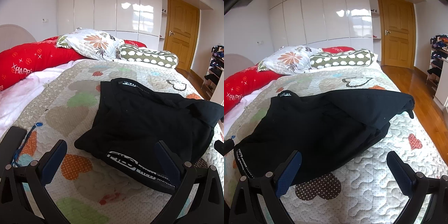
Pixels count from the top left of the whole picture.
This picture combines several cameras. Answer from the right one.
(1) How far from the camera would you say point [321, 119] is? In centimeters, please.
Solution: Approximately 22.2 cm.
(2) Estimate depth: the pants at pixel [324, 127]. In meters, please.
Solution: Somewhere near 0.215 m.
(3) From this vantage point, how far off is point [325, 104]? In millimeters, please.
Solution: 230 mm, roughly.
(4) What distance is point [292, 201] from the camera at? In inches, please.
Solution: 4.7 in from the camera.
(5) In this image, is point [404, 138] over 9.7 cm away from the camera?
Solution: Yes.
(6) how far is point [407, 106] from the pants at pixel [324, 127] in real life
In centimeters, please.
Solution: Just about 17.6 cm.
